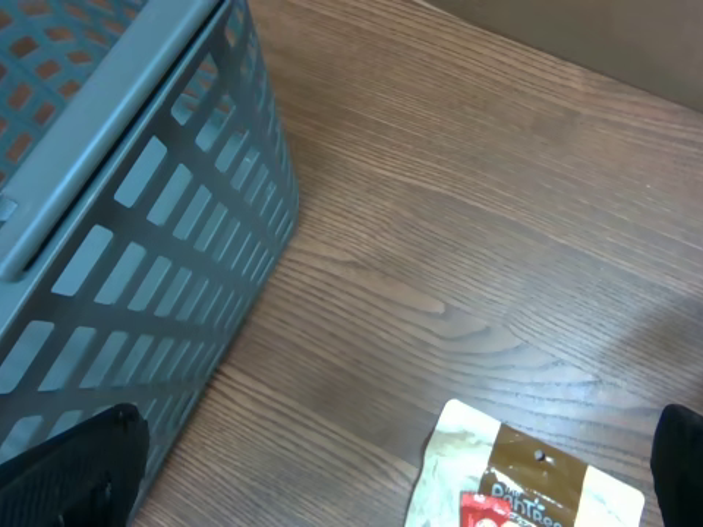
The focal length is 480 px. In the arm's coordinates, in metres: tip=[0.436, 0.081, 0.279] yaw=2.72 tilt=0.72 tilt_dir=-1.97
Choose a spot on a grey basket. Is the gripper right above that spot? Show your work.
Grey basket: pixel (107, 268)
Going straight down, the gripper lands at: (399, 404)
Offset right in the picture ≈ -0.113 m
Offset up in the picture ≈ 0.054 m
Picture right, in the arm's axes = (cos(yaw), sin(yaw)) = (cos(2.72), sin(2.72)) = (-0.912, 0.409)
Picture up, in the arm's axes = (-sin(yaw), cos(yaw)) = (-0.409, -0.912)
Move = offset right × picture right + offset up × picture up = -0.113 × (-0.912, 0.409) + 0.054 × (-0.409, -0.912) = (0.081, -0.095) m
New position = tip + move = (0.436, 0.081) + (0.081, -0.095) = (0.517, -0.014) m
Distance to move = √(0.081² + (-0.095)²) = 0.125 m
Lined up (within 0.02 m)? 0.125 ≥ 0.02, so no
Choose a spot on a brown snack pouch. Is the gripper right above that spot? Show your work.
Brown snack pouch: pixel (485, 460)
Going straight down, the gripper lands at: (399, 404)
Offset right in the picture ≈ 0.062 m
Offset up in the picture ≈ -0.039 m
Picture right, in the arm's axes = (cos(yaw), sin(yaw)) = (cos(2.72), sin(2.72)) = (-0.912, 0.409)
Picture up, in the arm's axes = (-sin(yaw), cos(yaw)) = (-0.409, -0.912)
Move = offset right × picture right + offset up × picture up = 0.062 × (-0.912, 0.409) + (-0.039) × (-0.409, -0.912) = (-0.041, 0.061) m
New position = tip + move = (0.436, 0.081) + (-0.041, 0.061) = (0.395, 0.142) m
Distance to move = √((-0.041)² + 0.061²) = 0.073 m
Lined up (within 0.02 m)? 0.073 ≥ 0.02, so no
